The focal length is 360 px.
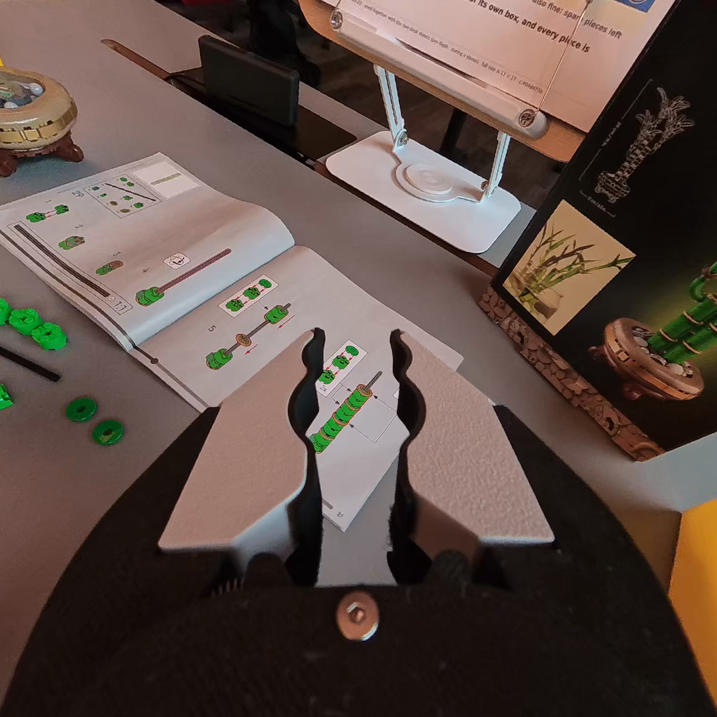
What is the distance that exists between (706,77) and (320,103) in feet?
1.61

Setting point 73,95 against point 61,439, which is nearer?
point 61,439

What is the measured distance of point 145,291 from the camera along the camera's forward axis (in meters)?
0.27

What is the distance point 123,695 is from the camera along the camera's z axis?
0.141 feet

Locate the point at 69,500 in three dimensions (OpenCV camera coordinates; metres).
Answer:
(-0.161, 0.079, 0.204)

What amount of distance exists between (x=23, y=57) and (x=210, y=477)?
0.66 meters

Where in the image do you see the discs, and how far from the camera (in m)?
(81, 409), 0.232 m

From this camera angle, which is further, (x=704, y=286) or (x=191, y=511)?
(x=704, y=286)

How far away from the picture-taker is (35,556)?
7.37 inches

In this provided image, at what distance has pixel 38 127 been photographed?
1.030 feet

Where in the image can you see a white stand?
(446,184)

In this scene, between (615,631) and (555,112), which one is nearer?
(615,631)

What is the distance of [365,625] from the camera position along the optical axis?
0.167 ft

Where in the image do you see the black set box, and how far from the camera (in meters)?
(679, 259), 0.217 meters

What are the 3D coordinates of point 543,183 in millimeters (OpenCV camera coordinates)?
(1087, -1018, 2110)

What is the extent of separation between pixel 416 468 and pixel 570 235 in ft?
0.85

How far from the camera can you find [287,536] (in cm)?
7.1

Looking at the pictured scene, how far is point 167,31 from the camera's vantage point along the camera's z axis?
57.8 cm

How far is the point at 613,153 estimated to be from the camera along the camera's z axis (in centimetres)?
22.6

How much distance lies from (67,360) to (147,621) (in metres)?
0.26
